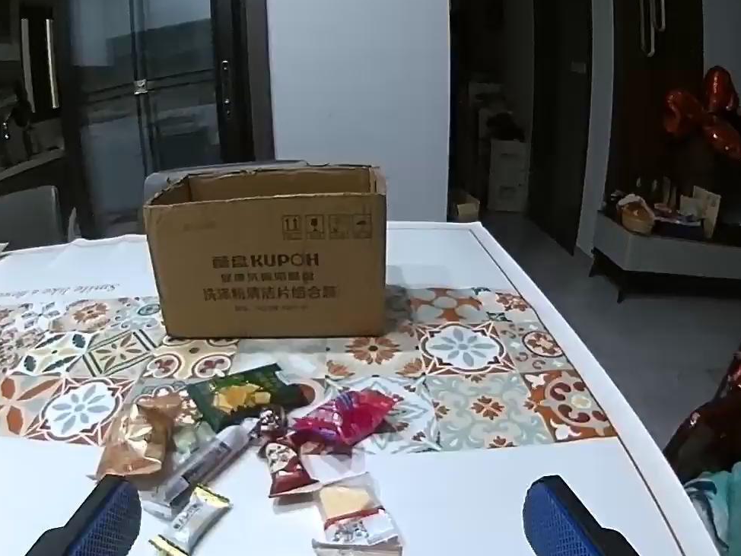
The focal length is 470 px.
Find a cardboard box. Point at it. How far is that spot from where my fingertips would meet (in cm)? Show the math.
Where the fingertips would meet: at (335, 467), depth ≈ 12.9 cm
Cardboard box: at (259, 252), depth ≈ 43.6 cm
Ahead = object depth − fingertip depth = 43.6 − 12.9 = 30.7 cm
Right of the fingertips ≈ -7.0 cm
Down from the fingertips ≈ -11.8 cm
Straight-line distance = √(ahead² + right² + down²) = √(30.7² + (-7.0)² + (-11.8)²) = 33.6 cm
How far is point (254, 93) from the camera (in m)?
1.40
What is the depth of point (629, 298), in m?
2.18
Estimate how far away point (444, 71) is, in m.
1.34
